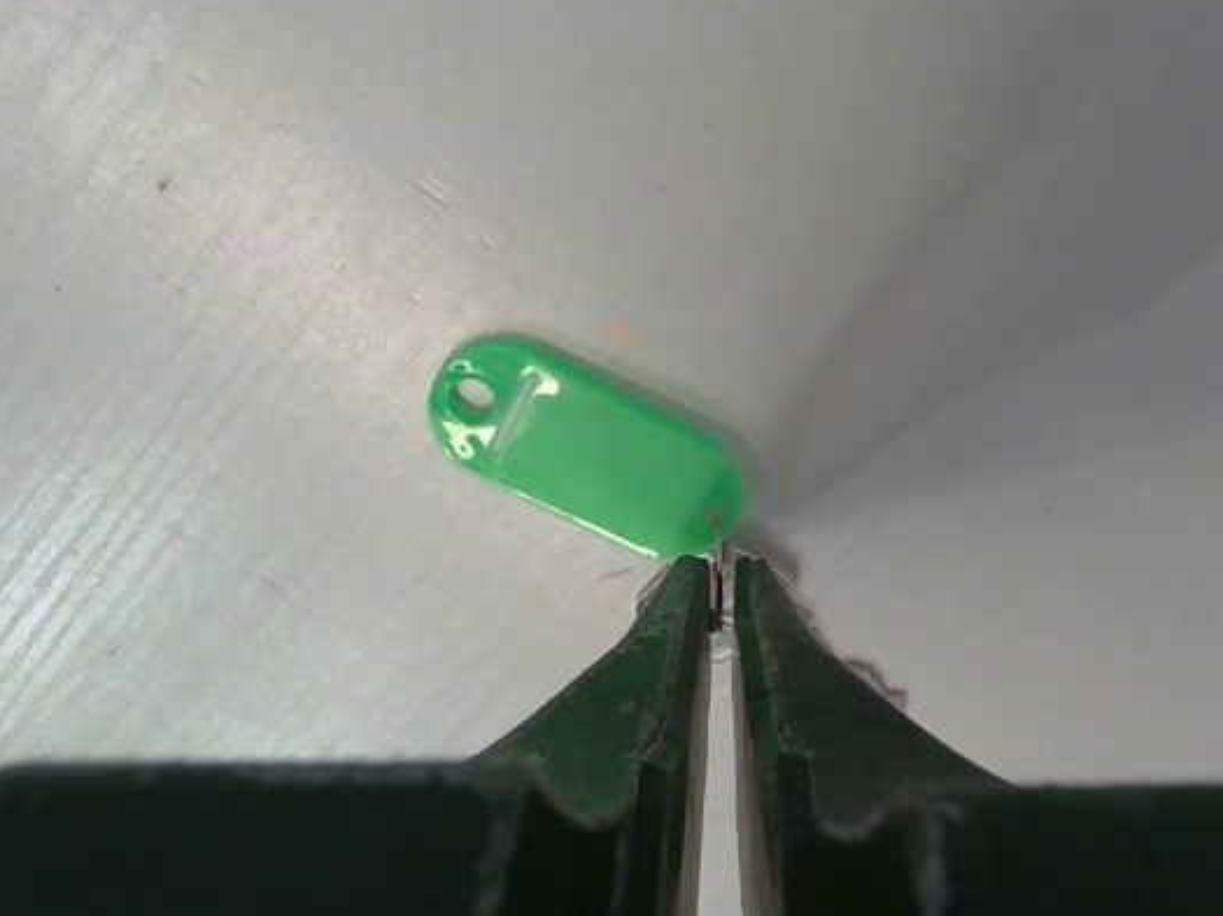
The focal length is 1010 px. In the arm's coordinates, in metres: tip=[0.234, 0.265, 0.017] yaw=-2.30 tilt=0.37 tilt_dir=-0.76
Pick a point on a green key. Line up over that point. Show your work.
Green key: pixel (574, 441)
Where the gripper would land: (717, 543)
Error right in the image ≈ -0.021 m
Error up in the image ≈ 0.017 m
Image right, in the arm's axes = (cos(yaw), sin(yaw)) = (cos(-2.30), sin(-2.30)) = (-0.666, -0.746)
Image up, in the arm's axes = (-sin(yaw), cos(yaw)) = (0.746, -0.666)
Move = error right × image right + error up × image up = -0.021 × (-0.666, -0.746) + 0.017 × (0.746, -0.666) = (0.027, 0.004) m
Goal = tip + move = (0.234, 0.265) + (0.027, 0.004) = (0.261, 0.269) m
Length of the move = √(0.027² + 0.004²) = 0.027 m
Lined up already (within 0.02 m)? 0.027 ≥ 0.02, so no
